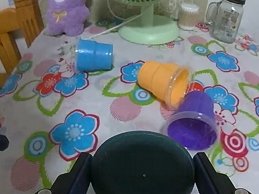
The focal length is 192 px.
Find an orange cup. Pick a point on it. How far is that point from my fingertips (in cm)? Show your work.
Where the fingertips would meet: at (144, 159), depth: about 12.9 cm
Orange cup: at (165, 81), depth: about 29.6 cm
Ahead = object depth - fingertip depth = 29.6 - 12.9 = 16.7 cm
Right of the fingertips: about 3.4 cm
Down from the fingertips: about -7.7 cm
Straight-line distance = sqrt(ahead^2 + right^2 + down^2) = sqrt(16.7^2 + 3.4^2 + (-7.7)^2) = 18.7 cm
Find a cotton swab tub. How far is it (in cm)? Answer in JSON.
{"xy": [189, 15], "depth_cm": 50.8}
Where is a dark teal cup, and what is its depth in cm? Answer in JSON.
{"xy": [142, 173], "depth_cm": 10.4}
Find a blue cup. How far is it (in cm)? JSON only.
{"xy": [92, 56], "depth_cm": 36.1}
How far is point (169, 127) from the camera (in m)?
0.27
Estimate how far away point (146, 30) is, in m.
0.49
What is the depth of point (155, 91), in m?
0.32
